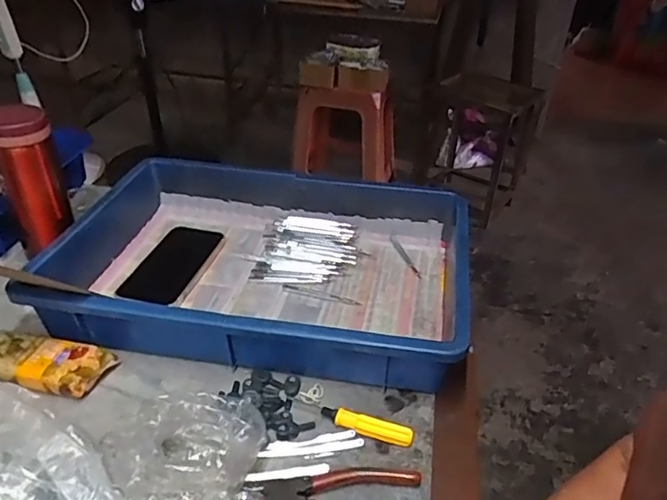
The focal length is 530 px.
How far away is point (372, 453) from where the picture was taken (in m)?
0.454

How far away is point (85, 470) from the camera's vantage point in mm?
391

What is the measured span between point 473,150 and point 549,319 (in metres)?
0.872

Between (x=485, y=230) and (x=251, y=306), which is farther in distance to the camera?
(x=485, y=230)

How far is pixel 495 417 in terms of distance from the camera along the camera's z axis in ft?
3.959

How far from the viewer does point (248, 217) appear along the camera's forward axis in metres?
0.734

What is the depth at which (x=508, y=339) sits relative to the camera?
4.560 feet

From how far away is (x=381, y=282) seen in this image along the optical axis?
626 mm

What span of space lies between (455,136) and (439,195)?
1.491 meters

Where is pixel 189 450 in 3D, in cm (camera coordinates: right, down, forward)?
(-11.9, 16.8, 45.2)

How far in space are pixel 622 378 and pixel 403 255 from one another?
88.1 centimetres

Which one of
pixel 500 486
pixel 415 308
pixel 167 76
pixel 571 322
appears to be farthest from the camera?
pixel 167 76

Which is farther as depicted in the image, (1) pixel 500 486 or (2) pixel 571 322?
(2) pixel 571 322

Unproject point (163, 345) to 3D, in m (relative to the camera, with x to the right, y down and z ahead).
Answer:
(-0.165, 0.093, 0.528)

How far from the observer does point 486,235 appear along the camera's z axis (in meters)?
1.752

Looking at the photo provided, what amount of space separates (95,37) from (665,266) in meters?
2.348

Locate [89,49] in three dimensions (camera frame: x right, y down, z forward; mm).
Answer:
(-1046, -864, 2355)

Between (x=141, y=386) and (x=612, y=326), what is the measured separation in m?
1.254

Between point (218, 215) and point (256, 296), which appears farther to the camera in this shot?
point (218, 215)

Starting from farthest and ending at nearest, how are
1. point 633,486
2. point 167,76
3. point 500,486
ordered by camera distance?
point 167,76, point 500,486, point 633,486

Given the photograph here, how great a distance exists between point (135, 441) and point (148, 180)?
40.7 centimetres

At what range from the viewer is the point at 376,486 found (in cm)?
42.6

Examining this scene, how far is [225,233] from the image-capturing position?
2.321 feet
